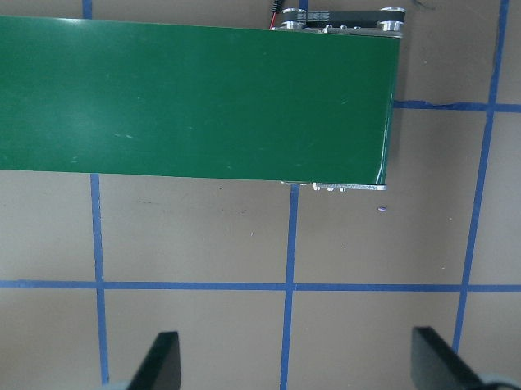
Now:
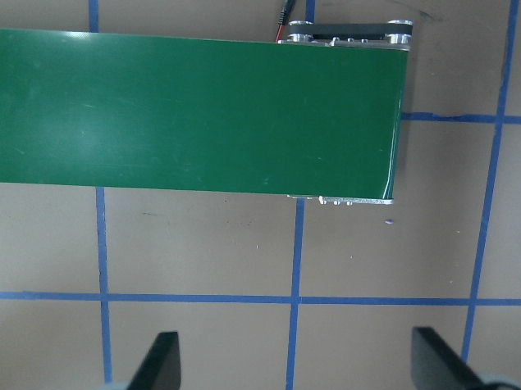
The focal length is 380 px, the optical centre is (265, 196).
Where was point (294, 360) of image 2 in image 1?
[289, 346]
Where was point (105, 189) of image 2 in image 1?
[100, 177]
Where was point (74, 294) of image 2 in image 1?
[69, 282]
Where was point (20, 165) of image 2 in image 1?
[14, 151]
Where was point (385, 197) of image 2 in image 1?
[378, 182]
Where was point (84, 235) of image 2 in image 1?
[80, 223]
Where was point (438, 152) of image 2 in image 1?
[430, 140]
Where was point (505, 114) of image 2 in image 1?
[497, 102]
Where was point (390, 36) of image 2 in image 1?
[382, 23]
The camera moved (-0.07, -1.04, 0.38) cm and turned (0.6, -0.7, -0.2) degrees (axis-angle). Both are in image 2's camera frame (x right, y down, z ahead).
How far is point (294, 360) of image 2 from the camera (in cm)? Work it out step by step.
In image 1: (289, 346)
Lens distortion: small
With the camera's turn undone = (289, 346) rotated by (-0.6, 0.7, 0.2) degrees = (293, 351)
Shift in y = 351 − 360 = -9 px, too small to triangulate
Estimated depth ≈ 51.5 cm
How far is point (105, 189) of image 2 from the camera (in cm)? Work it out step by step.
In image 1: (100, 177)
Lens distortion: small
With the camera's turn undone = (100, 177) rotated by (-0.6, 0.7, 0.2) degrees = (106, 181)
Shift in y = 181 − 189 = -8 px, too small to triangulate
Estimated depth ≈ 45.9 cm
